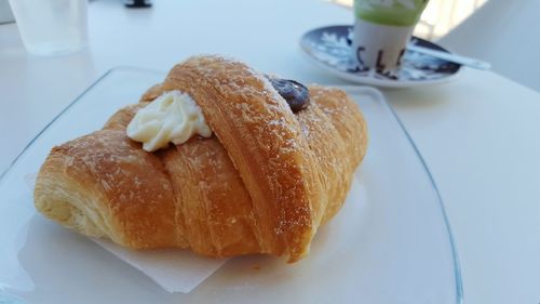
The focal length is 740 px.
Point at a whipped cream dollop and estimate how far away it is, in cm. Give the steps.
Position in the image: (167, 121)
Opposite edges: (126, 132), (202, 114)
Apparent span = √((202 - 126)² + (132 - 114)²) = 78 px
Real span ≈ 3.5 cm
Depth = focal length × real span / apparent span = 740 × 3.5 / 78 = 33.2 cm
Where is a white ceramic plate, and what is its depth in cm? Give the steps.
Position in the image: (347, 68)
Opposite edges: (300, 45), (457, 75)
Apparent span = √((457 - 300)² + (75 - 45)²) = 160 px
Real span ≈ 10.8 cm
Depth = focal length × real span / apparent span = 740 × 10.8 / 160 = 50.0 cm
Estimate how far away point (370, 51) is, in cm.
49.5
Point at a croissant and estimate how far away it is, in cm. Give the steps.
Position in the image: (213, 173)
Opposite edges: (35, 196), (365, 144)
Apparent span = √((365 - 35)² + (196 - 144)²) = 334 px
Real span ≈ 14.4 cm
Depth = focal length × real span / apparent span = 740 × 14.4 / 334 = 31.9 cm
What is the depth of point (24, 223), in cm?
32.5
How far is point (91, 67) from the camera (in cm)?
48.1
